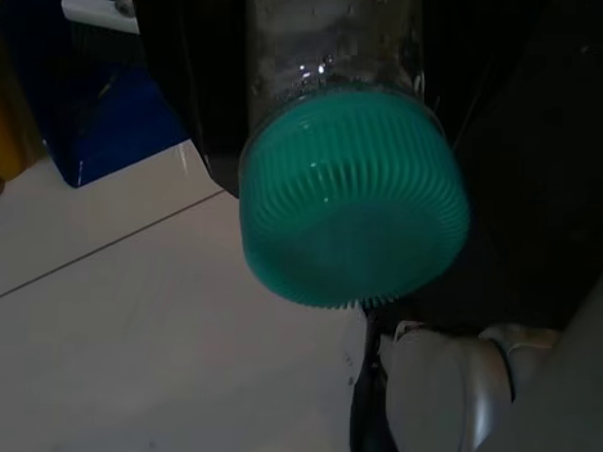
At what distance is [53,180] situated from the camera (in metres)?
0.691

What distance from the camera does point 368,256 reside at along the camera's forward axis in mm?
68

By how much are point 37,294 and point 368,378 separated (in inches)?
16.83

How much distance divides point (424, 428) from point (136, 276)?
0.451 metres

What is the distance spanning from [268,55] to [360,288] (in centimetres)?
3.5

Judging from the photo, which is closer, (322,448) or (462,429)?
(462,429)

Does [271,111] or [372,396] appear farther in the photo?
[372,396]

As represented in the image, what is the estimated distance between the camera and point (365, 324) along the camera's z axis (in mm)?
590

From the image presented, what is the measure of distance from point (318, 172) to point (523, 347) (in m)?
0.216

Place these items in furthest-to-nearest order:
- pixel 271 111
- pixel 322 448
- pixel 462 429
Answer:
1. pixel 322 448
2. pixel 462 429
3. pixel 271 111

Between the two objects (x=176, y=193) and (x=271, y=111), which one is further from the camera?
(x=176, y=193)

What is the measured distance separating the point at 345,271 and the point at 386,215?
0.011m

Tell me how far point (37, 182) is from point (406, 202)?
73.8 centimetres

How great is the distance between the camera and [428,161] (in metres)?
0.062

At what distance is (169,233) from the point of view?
2.151ft

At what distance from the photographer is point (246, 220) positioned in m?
0.067

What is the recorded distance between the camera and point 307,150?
2.42 inches

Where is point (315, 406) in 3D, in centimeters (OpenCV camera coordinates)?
(1.6, 20.1, 55.7)

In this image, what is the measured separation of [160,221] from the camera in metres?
0.662

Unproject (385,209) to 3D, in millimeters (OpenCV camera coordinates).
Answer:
(10, -2, 62)

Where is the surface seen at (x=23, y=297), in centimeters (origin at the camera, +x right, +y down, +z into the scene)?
(-35.9, 9.2, 63.4)

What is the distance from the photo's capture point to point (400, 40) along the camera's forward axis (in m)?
0.073

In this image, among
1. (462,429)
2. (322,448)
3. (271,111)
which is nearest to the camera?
(271,111)
